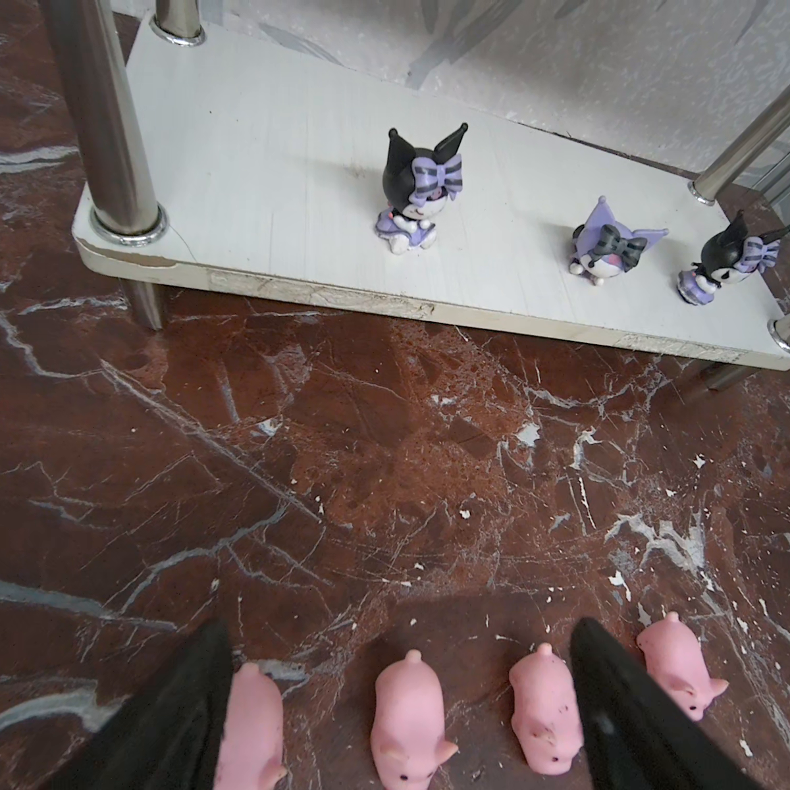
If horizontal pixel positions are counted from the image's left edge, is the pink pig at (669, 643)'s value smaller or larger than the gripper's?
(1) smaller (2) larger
2
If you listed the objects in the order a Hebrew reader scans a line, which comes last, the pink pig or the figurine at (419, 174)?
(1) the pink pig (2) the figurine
2
